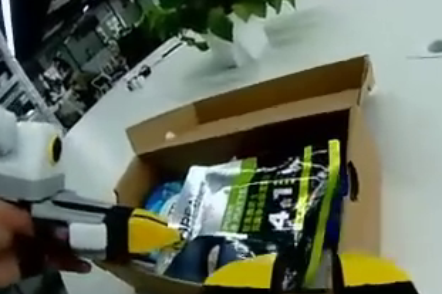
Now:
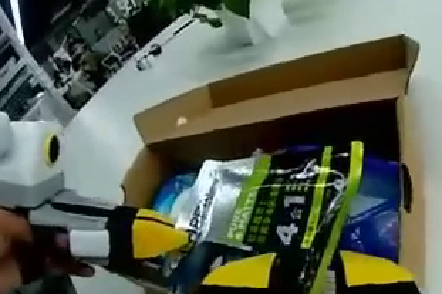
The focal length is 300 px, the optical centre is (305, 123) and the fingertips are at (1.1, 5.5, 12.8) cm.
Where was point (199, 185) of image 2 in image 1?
[188, 187]
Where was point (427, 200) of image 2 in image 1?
[384, 203]
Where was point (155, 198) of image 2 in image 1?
[145, 203]
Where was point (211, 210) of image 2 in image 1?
[200, 210]
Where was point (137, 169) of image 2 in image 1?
[128, 178]
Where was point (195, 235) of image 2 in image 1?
[187, 232]
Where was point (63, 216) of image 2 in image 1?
[63, 211]
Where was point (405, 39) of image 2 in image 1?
[366, 59]
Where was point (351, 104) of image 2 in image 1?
[316, 114]
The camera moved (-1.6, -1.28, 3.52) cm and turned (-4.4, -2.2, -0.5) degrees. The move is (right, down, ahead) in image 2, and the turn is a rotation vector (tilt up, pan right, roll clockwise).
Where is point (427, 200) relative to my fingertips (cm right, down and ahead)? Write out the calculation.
In image 1: (384, 203)
Lens distortion: too large to triangulate
Depth by eye ≈ 22.7 cm
Right of the camera ≈ 10.0 cm
Down from the camera ≈ 6.4 cm
From the fingertips = (right, down, depth) − fingertips = (10.0, 6.4, 22.7) − (1.1, 5.5, 12.8) = (8.9, 0.9, 9.9) cm
Would the fingertips close on that exact spot? no
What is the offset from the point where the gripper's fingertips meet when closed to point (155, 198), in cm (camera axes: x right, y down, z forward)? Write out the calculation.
In image 1: (145, 203)
Lens distortion: too large to triangulate
Depth by eye ≈ 31.0 cm
Right of the camera ≈ -17.4 cm
Down from the camera ≈ 8.7 cm
From the fingertips = (right, down, depth) − fingertips = (-17.4, 8.7, 31.0) − (1.1, 5.5, 12.8) = (-18.5, 3.2, 18.2) cm
Would the fingertips close on that exact spot? no
